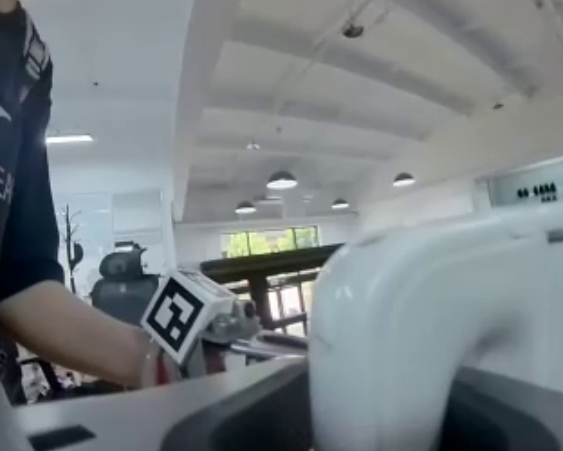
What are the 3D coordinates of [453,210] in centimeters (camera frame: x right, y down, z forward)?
(416.4, -38.6, 571.0)

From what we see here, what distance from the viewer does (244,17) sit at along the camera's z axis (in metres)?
3.094

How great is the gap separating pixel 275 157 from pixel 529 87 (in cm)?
625.0

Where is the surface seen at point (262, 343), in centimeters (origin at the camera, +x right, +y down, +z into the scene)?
(-2.3, 11.8, 26.9)

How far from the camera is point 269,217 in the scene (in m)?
7.862

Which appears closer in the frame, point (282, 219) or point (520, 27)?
point (520, 27)

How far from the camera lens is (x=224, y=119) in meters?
5.374

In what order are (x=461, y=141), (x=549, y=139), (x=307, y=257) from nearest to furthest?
(x=307, y=257), (x=549, y=139), (x=461, y=141)

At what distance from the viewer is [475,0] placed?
2185 millimetres

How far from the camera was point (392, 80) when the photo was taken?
421.8cm

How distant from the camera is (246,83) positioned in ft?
14.943

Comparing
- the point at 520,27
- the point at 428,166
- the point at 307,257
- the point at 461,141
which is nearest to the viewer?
the point at 307,257

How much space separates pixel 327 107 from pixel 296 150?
1.404 metres

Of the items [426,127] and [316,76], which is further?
[426,127]

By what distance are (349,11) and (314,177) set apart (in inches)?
192.67

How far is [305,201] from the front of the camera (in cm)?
762.4

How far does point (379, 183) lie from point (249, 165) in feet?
11.944

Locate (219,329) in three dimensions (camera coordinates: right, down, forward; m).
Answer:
(-0.063, 0.099, 0.263)

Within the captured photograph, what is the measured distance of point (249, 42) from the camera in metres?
3.367

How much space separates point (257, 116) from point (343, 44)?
2.274 m

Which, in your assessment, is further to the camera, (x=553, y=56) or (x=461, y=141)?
(x=461, y=141)

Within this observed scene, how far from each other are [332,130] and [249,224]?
129.69 inches

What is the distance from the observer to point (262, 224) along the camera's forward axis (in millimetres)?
7593
